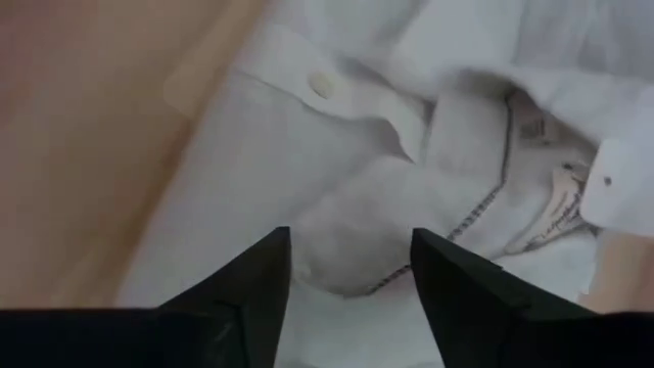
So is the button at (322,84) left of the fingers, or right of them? left
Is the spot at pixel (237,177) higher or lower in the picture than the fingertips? higher
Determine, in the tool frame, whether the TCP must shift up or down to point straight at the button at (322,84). up
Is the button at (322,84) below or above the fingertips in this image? above
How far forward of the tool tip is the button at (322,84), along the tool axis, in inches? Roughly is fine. 3 in
